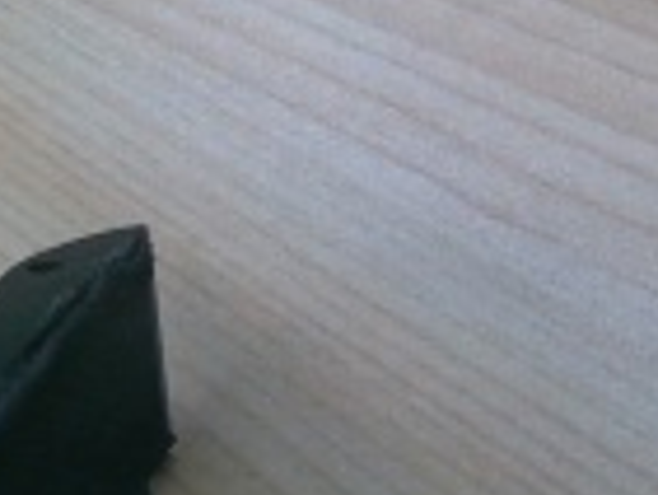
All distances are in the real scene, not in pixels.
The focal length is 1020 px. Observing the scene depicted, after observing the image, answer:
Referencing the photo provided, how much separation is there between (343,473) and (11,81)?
64 mm

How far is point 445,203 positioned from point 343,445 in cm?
2.9

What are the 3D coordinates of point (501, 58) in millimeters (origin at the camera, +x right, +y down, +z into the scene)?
(21, -23, 122)

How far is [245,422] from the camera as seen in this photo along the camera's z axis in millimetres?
106

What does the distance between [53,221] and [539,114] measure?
5.7 cm

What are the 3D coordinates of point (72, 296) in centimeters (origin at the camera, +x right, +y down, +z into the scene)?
(-1.8, 0.3, 7.7)

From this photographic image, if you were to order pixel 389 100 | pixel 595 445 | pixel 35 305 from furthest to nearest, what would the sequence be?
pixel 389 100
pixel 595 445
pixel 35 305

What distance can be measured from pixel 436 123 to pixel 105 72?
0.041m

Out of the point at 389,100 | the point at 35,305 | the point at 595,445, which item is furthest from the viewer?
the point at 389,100

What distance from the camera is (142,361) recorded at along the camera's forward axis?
85mm

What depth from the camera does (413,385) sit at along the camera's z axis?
105 millimetres

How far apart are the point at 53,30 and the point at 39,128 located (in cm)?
1.5

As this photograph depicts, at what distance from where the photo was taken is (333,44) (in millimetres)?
125

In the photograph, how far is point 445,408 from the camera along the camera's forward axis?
0.339ft

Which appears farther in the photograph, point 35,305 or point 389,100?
point 389,100

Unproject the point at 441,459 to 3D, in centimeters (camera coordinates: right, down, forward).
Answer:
(1.1, 2.1, 10.1)

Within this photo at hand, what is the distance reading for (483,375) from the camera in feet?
0.342

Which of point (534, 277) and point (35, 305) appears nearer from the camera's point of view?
point (35, 305)

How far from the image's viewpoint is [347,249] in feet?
0.370

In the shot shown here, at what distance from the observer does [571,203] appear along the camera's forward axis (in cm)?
11.2

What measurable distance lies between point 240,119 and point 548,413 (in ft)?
0.164

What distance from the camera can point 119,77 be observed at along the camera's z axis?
12.7 centimetres
